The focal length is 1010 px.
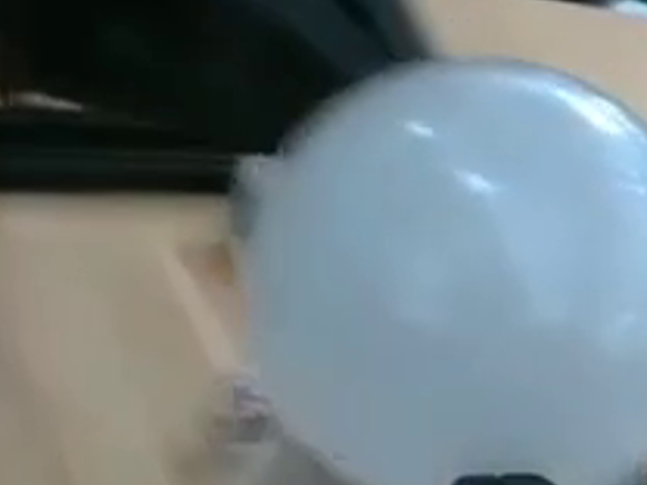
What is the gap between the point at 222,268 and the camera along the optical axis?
0.59 metres

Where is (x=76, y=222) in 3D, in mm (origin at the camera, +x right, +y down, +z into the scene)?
(-137, -10, 592)

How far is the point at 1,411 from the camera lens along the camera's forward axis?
45.5 cm

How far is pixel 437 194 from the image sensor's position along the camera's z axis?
0.12 metres

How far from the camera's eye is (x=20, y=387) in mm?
470

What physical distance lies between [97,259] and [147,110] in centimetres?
40.7

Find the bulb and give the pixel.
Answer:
[483,287]

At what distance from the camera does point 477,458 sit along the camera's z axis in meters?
0.11

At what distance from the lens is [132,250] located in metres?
0.58

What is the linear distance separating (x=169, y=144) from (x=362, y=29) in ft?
1.70

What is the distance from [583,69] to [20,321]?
73.1 centimetres

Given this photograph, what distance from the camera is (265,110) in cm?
16.1

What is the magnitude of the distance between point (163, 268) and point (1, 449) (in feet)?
0.54

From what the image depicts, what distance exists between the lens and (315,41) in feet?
0.50

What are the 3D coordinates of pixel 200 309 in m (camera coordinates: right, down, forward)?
(-0.064, 0.037, 0.554)
